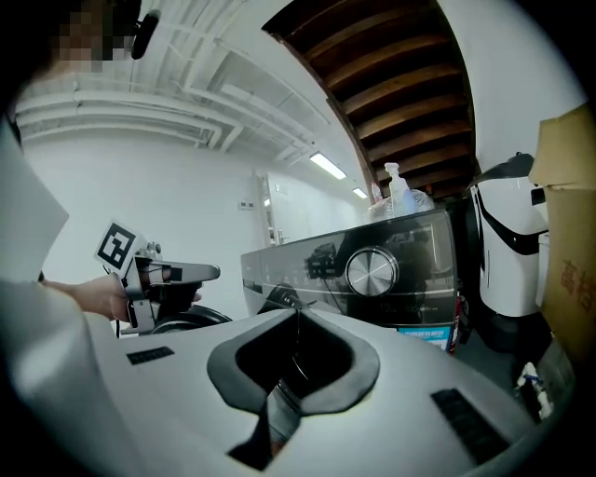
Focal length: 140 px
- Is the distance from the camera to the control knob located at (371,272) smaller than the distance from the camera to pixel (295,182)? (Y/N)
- Y
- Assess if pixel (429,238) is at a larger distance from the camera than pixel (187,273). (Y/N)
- N
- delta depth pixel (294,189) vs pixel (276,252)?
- 205.2 centimetres
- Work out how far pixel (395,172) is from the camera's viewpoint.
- 32.2 centimetres
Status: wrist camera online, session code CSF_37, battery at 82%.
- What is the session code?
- The code is CSF_37.
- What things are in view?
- In view are a dark appliance panel with a round silver dial, a clear pump bottle, a hand-held gripper with a square marker, a wooden staircase, a cardboard box, a white and black machine, and ceiling pipes and lights.
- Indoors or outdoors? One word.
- Indoors
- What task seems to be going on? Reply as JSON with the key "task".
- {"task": "operating a washing machine with hand-held grippers"}
